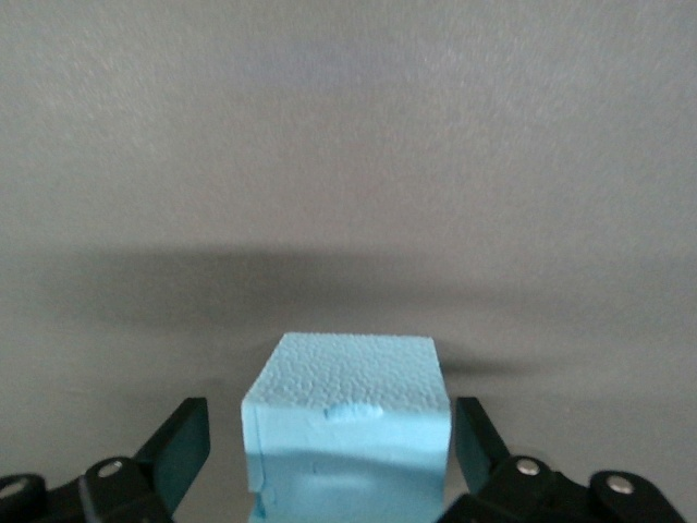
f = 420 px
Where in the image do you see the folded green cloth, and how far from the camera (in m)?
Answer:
I don't see any folded green cloth in this image.
Between the point at (255, 80) and the point at (322, 222), what's the distance in m? Answer in a sentence.
Answer:
The vector from the point at (255, 80) to the point at (322, 222) has a length of 0.057m.
Work out how much farther the point at (132, 62) lies from the camera than the blue block @ (346, 381) does. Give it in m. Answer in a sentence.
Answer:
The point at (132, 62) sits deeper in the scene than the blue block @ (346, 381), by 0.026m.
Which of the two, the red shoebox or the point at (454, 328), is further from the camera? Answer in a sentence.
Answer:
I don't see the red shoebox anywhere in the frame.
distance from camera to the point at (301, 375) in m? Answer in a sentence.
Answer:
Relative to the camera, the point at (301, 375) sits at a depth of 0.132m.
